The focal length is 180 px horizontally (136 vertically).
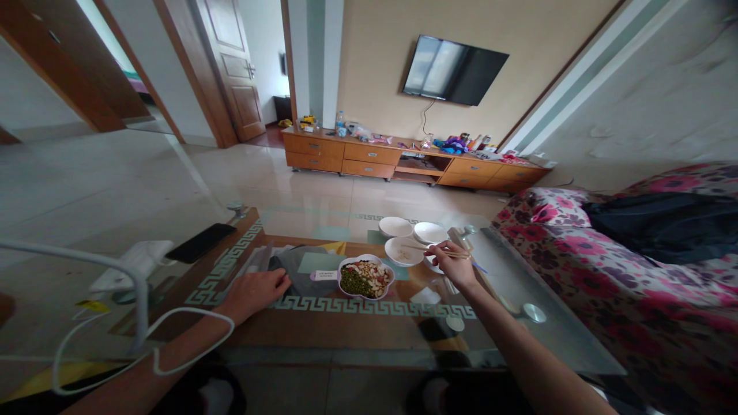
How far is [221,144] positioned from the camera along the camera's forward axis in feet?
7.13

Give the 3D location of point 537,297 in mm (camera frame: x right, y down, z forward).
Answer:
(927, 645, 970)

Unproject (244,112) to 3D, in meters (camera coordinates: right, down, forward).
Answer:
(-1.503, -1.574, 2.218)

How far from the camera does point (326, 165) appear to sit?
5.758 ft

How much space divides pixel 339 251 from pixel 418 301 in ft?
1.45

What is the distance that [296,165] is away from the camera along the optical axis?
5.888 feet

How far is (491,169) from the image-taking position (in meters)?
1.86

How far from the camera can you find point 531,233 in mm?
1070

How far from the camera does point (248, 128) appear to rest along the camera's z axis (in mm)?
2446

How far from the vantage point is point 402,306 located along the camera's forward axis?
436 millimetres

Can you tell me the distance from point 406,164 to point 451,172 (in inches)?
19.00

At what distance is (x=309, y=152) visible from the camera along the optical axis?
163.1 cm

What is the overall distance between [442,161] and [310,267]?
2266 mm

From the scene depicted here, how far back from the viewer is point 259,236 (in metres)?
0.91

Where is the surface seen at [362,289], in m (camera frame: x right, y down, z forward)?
(-0.008, 0.258, 0.427)

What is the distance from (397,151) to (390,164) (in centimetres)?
15.8

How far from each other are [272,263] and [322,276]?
0.38 metres
